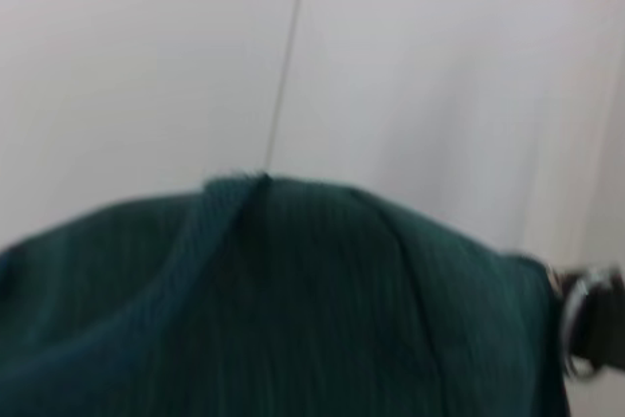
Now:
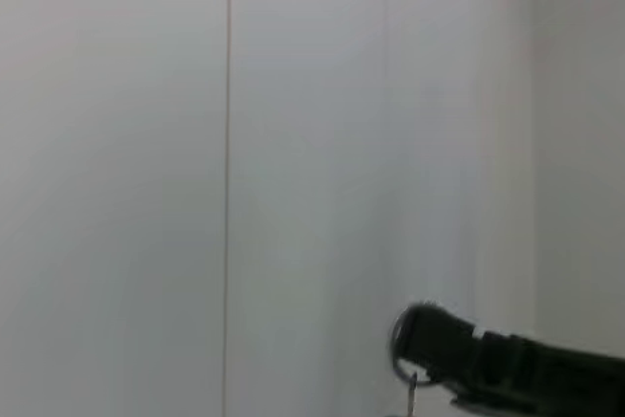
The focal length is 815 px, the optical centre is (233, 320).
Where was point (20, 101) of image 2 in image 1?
out of view
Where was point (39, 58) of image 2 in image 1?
out of view
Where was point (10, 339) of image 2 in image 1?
[50, 137]
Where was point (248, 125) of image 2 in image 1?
out of view
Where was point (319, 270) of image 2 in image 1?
[379, 143]
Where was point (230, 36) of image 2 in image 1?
out of view
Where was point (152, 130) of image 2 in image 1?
out of view
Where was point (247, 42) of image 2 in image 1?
out of view
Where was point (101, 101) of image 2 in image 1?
out of view
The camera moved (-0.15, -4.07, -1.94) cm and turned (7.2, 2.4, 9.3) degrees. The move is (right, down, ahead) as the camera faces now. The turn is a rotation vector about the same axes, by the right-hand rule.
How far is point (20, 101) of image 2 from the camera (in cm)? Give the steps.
Match in image 1: out of view, so can't triangulate
Depth ~ 54.7 cm
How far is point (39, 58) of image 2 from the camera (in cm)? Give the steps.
Match in image 1: out of view, so can't triangulate
Depth ~ 56.3 cm
